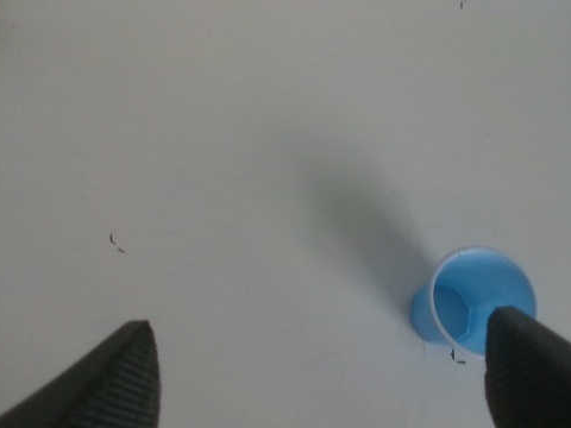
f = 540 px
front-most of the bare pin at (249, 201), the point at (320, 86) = Not in this picture.
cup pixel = (474, 297)
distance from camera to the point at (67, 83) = 43 centimetres.
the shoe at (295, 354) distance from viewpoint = Not visible.
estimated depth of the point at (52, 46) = 44 centimetres.
